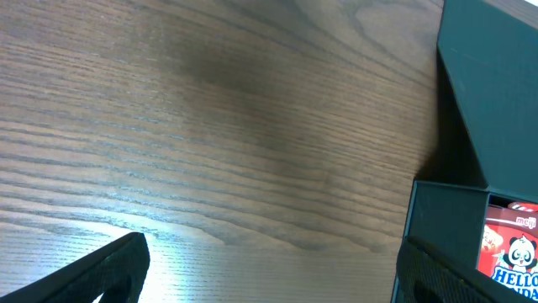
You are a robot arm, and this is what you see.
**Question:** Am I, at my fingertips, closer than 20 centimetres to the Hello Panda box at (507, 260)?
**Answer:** No.

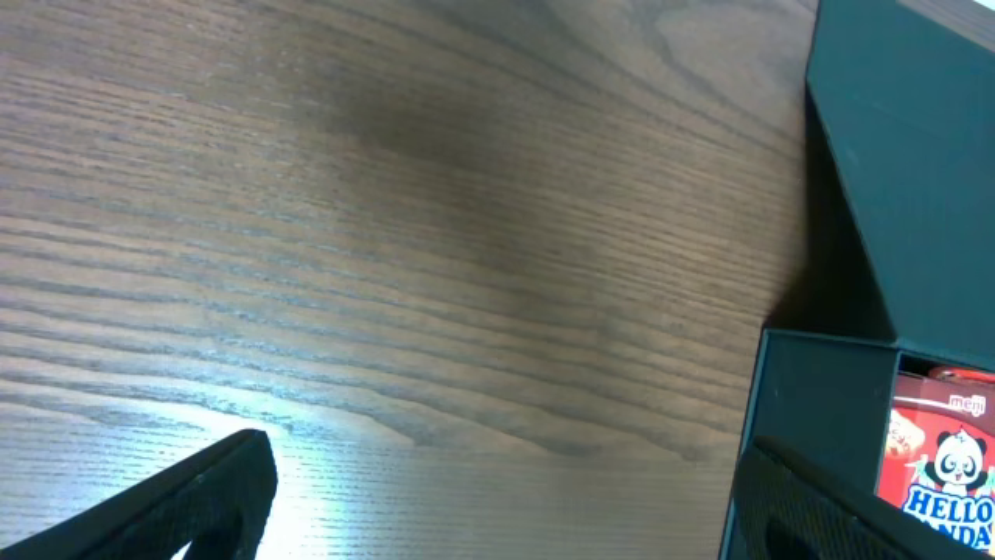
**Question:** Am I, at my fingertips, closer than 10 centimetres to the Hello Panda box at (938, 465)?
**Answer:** No.

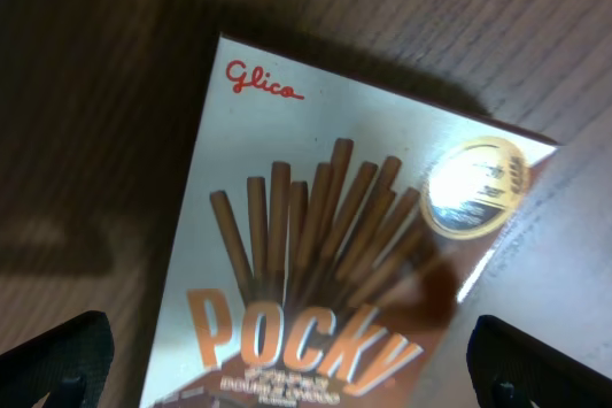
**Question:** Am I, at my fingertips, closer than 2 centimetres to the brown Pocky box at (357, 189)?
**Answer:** No.

